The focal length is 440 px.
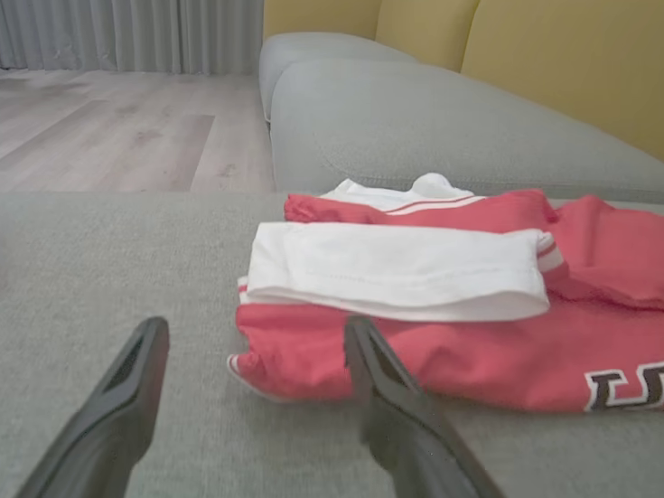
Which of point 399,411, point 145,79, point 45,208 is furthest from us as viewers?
point 145,79

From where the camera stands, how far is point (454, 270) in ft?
0.693

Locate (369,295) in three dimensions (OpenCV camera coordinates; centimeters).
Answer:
(1.6, 2.1, 19.9)

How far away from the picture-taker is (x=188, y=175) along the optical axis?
4.778 feet

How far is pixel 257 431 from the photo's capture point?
0.165m

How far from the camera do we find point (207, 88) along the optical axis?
2.841 meters

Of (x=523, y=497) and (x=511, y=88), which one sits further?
(x=511, y=88)

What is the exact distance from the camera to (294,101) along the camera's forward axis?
3.455ft

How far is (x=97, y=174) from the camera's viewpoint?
1393 mm

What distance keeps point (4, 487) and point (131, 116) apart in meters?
2.267

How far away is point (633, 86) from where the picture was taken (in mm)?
888

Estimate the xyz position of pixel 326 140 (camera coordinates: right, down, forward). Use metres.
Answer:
(-0.010, -0.165, 0.708)

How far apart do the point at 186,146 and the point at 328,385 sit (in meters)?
1.727

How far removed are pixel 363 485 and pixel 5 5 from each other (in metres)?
4.103

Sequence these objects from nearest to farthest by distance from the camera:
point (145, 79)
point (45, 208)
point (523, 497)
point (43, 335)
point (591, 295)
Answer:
point (523, 497) < point (43, 335) < point (591, 295) < point (45, 208) < point (145, 79)

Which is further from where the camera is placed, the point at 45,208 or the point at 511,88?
the point at 511,88

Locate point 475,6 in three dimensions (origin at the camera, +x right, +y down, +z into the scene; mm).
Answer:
(444, -761, 1552)

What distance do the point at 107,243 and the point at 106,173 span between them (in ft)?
4.253

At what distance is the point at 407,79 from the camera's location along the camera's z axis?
1.141 meters

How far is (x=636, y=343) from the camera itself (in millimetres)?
224

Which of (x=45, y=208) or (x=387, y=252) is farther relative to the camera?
(x=45, y=208)

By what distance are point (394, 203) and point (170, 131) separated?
1.797m

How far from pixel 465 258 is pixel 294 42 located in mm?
2025
